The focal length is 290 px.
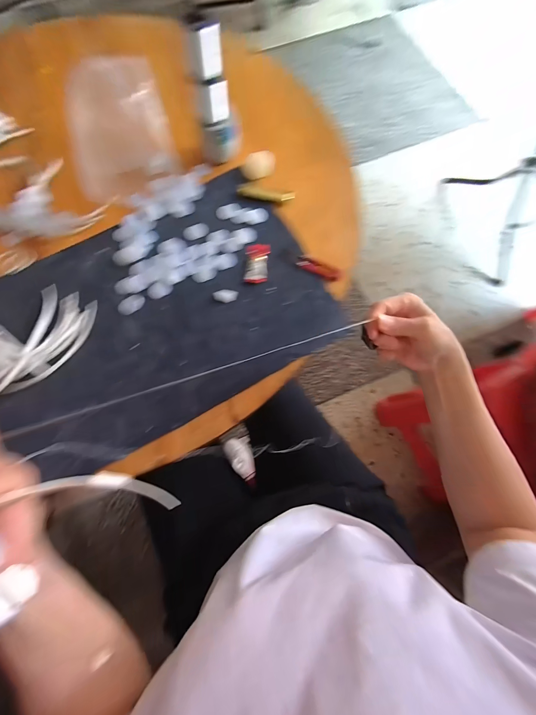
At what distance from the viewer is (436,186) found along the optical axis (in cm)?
134.5

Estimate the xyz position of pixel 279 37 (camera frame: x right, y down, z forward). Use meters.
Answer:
(0.069, -1.941, 1.735)

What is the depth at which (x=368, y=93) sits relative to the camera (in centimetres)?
159.2

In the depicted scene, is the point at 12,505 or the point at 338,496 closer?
the point at 12,505

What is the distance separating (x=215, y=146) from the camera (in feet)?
1.61

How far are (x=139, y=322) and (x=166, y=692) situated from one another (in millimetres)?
381

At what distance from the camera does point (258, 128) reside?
0.52 m

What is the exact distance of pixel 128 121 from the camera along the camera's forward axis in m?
0.48

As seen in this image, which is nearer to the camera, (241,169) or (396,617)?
(396,617)

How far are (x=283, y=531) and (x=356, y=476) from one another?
218 mm

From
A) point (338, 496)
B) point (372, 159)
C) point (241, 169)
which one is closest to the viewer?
point (338, 496)

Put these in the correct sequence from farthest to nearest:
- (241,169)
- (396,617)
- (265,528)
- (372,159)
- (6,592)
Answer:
(372,159) > (241,169) > (265,528) > (396,617) > (6,592)

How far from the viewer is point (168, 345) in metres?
0.41

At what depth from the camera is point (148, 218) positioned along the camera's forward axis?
0.47 m

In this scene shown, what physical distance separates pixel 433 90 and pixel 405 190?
0.52 metres

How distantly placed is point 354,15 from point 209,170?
2.07 metres

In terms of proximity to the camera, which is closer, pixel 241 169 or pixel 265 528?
pixel 265 528

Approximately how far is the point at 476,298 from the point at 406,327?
3.920 feet

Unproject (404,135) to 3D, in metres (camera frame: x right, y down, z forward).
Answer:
(0.704, -1.148, 1.477)

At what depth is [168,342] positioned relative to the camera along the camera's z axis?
1.357 ft

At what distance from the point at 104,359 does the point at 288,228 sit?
0.34 meters

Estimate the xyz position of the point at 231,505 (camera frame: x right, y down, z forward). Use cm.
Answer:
(-6.6, 26.8, 51.6)

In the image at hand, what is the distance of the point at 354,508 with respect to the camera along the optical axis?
0.42m
